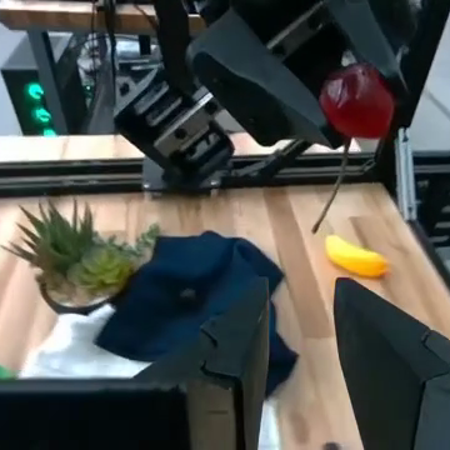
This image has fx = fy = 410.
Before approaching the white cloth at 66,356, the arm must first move 224 mm left and 213 mm down.
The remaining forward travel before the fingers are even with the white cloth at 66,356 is 250 mm.
